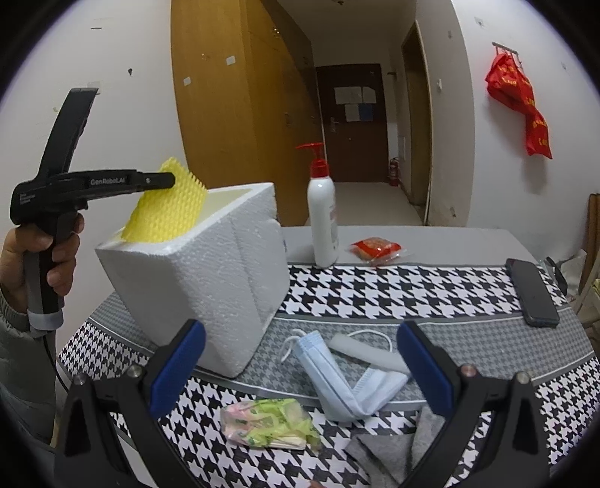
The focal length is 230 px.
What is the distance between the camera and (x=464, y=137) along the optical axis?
0.964 meters

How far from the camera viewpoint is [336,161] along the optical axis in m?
3.597

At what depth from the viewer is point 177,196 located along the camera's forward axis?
0.227 m

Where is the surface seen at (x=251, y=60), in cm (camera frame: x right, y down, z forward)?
(-31.3, -125.3, 105.6)

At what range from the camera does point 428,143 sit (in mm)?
2122

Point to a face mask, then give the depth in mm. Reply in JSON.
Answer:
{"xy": [338, 379], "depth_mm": 163}

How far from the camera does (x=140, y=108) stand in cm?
92.3

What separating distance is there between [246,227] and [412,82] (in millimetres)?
2787

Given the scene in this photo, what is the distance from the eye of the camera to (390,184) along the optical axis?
3391 mm

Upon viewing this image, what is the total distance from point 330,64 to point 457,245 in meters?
3.810

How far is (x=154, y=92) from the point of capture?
3.221 feet

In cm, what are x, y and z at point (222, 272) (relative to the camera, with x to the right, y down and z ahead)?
(-6.7, 1.5, 19.0)

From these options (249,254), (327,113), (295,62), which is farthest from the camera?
(327,113)

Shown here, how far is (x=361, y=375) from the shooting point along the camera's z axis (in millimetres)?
210

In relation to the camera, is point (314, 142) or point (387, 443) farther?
point (314, 142)

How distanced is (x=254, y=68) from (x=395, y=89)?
2613 millimetres

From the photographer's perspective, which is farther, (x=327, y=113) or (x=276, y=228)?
(x=327, y=113)

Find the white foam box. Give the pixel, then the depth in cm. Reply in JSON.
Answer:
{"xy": [210, 270], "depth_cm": 17.4}

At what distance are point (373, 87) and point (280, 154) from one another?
2498 millimetres
